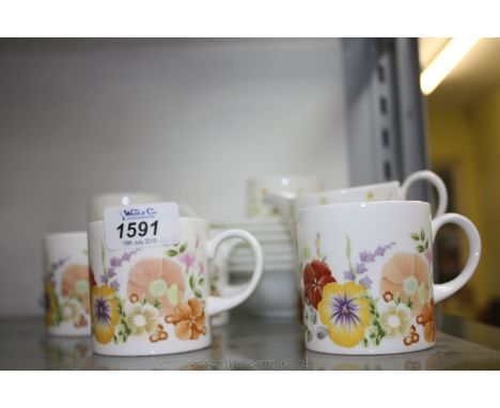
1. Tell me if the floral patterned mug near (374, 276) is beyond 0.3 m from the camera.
Yep
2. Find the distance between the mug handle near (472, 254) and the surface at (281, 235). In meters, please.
About 0.198 m
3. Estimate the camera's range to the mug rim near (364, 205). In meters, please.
About 0.519 m
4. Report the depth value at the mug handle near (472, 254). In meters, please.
About 0.553 m
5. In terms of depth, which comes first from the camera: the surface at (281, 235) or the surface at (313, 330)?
The surface at (313, 330)
